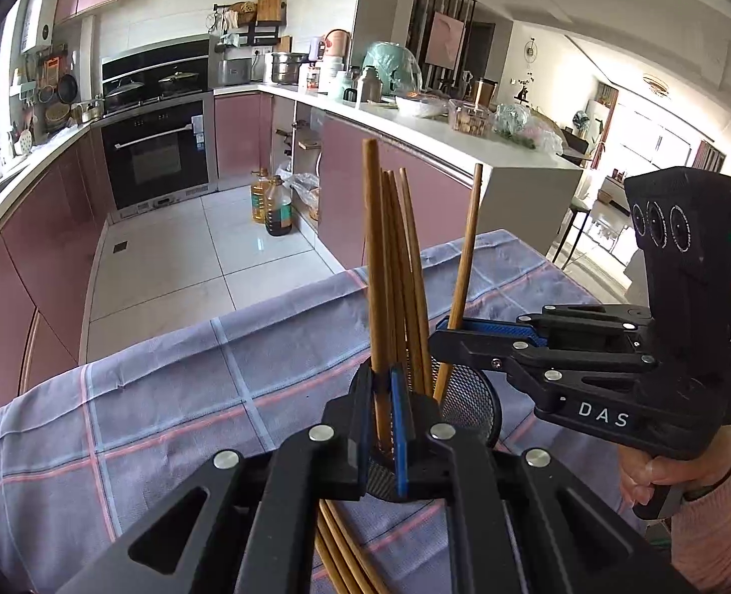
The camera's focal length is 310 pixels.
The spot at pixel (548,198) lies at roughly 76 cm from the camera.
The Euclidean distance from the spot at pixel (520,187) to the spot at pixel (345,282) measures 55 cm.
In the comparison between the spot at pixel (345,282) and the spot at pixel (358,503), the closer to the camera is the spot at pixel (358,503).
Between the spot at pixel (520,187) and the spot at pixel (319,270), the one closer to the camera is the spot at pixel (520,187).
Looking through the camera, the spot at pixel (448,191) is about 67 cm away.
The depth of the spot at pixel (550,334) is 14 cm.
